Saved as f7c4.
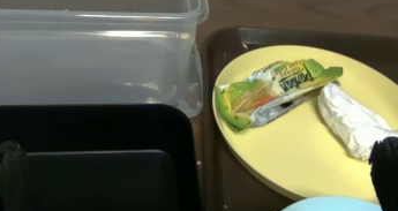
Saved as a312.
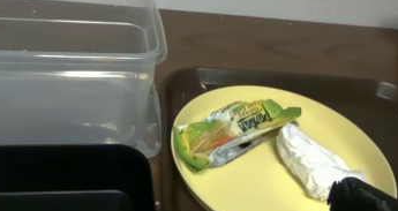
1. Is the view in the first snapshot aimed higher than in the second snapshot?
No
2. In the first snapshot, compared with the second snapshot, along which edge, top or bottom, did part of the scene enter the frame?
Bottom
